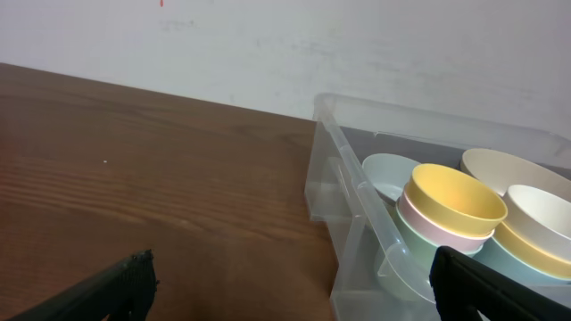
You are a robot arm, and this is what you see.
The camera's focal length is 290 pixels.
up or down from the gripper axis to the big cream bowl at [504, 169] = down
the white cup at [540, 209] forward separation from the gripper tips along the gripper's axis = 13.7cm
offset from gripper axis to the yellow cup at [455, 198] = right 14.4cm, down 6.4cm
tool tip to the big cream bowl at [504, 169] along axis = 29.4cm
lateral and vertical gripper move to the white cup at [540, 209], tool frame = right 22.3cm, down 7.7cm
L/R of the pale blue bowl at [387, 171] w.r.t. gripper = right
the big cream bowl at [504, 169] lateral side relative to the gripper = right
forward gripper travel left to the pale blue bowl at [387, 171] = 27.8cm
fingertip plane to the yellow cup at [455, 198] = 13.6cm
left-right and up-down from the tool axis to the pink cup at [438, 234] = right 11.7cm, down 7.5cm
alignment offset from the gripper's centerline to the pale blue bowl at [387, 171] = right 13.7cm, down 11.4cm
